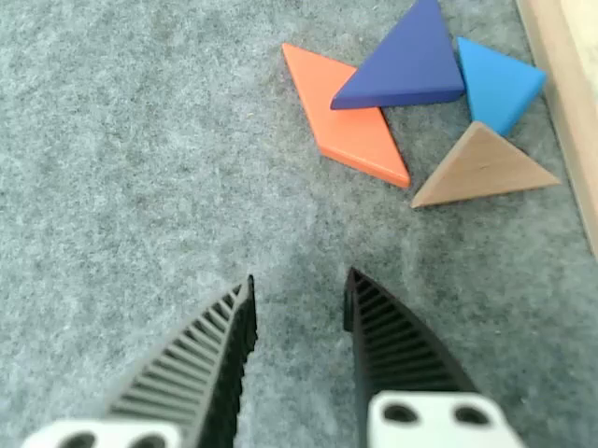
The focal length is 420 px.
In this photo, does the point at (203,201) lie less than 0.1 meters from the point the shot was taken from? Reply YES or NO.
=> NO
What's the depth to the point at (16,402), in m?
=> approx. 0.148 meters
Q: distance between the point at (429,315) and the point at (197,191), in m?
=> approx. 0.090 meters
Estimate, in the real 3D scene, the distance from the point at (16,402) to the point at (52,387). Report lengths in m.
=> approx. 0.015 meters
Not the pixel distance, the real one: how far is the point at (186,203) from the point at (203,201), in m?
=> approx. 0.006 meters
Tell me the distance from the viewpoint to the point at (186,203). Report lengths in m.
=> approx. 0.154 meters
